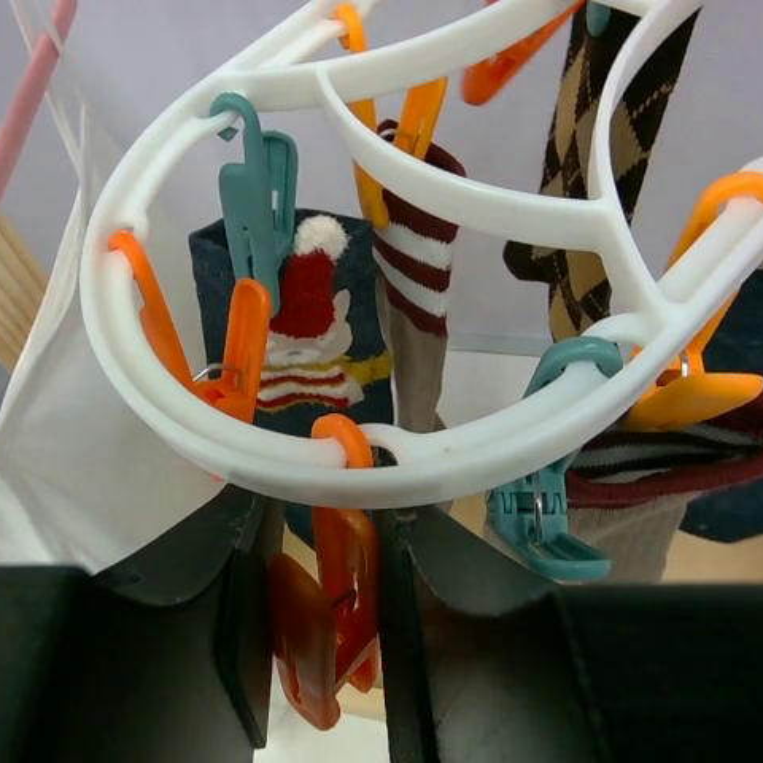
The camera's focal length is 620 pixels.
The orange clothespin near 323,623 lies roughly 45 millimetres from the fingertips.
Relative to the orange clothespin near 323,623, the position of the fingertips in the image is higher.
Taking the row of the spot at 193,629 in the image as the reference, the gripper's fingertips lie above it.
